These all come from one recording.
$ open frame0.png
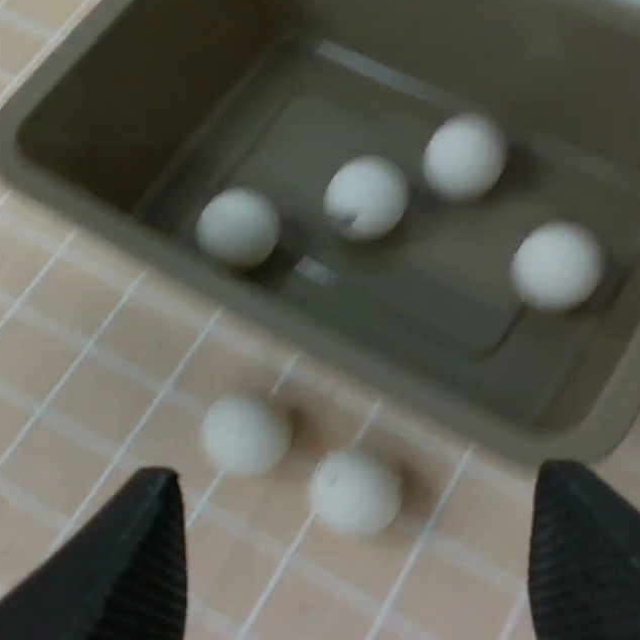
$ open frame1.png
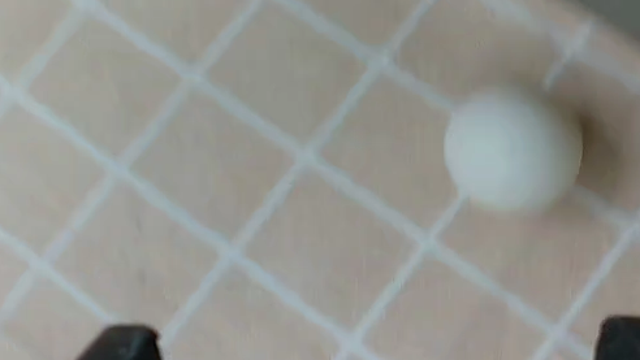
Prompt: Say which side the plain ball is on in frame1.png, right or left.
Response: right

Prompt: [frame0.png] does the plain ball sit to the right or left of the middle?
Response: right

